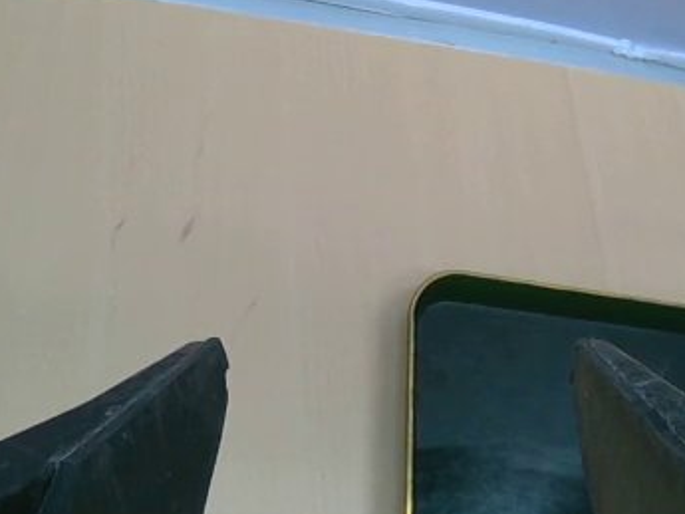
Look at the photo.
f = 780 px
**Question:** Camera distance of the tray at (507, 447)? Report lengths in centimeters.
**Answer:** 40.0 centimeters

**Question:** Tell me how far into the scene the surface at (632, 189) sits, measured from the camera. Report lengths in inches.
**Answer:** 19.7 inches

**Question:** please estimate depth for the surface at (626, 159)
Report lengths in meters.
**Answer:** 0.511 meters

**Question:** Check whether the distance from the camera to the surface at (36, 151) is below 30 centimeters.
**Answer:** no

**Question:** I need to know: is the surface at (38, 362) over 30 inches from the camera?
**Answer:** no

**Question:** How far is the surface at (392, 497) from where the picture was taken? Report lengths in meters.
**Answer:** 0.378 meters

